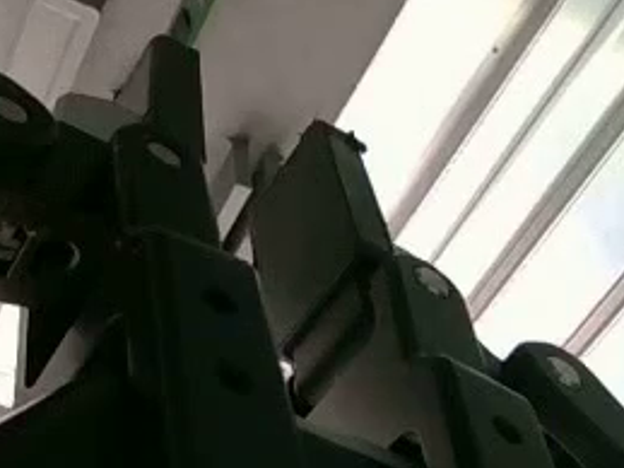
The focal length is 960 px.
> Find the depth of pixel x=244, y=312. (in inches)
3.6 in.
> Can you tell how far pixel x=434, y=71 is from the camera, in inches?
10.8 in.
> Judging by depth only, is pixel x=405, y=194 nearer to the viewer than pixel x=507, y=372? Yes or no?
No.
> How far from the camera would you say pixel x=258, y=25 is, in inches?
10.0 in.
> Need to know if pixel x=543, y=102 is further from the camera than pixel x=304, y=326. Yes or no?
Yes.
